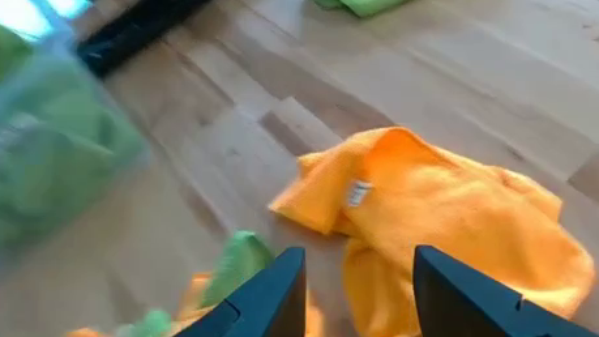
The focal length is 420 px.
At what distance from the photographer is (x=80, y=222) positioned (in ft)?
1.440

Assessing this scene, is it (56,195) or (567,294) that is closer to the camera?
(567,294)

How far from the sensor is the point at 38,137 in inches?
14.54

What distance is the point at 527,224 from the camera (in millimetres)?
276

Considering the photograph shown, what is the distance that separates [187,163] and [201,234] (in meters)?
0.085

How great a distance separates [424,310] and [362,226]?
0.736 ft

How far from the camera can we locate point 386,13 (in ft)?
1.532

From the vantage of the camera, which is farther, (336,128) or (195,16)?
(195,16)

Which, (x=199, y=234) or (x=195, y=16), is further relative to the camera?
(x=195, y=16)

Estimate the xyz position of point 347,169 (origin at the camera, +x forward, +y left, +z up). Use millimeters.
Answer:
(332, -38, -1)

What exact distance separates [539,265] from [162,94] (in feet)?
1.394

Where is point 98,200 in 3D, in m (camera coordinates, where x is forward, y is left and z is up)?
(0.448, 0.207, -0.034)

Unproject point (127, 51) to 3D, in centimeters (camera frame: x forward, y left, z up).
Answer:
(55.7, 21.6, 14.7)

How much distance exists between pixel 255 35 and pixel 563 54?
0.326 metres

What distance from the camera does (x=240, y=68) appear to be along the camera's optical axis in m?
0.490

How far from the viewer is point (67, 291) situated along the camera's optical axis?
398mm

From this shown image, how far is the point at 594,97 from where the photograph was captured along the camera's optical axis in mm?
339

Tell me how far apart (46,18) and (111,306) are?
0.818 feet

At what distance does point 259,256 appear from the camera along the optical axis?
1.026 feet

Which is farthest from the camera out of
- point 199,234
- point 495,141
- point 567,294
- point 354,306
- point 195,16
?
point 195,16

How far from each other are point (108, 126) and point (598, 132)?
0.438 m

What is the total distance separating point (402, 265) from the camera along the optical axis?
0.286 metres

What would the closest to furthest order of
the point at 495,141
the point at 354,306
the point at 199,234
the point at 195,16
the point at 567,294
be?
the point at 567,294
the point at 354,306
the point at 495,141
the point at 199,234
the point at 195,16
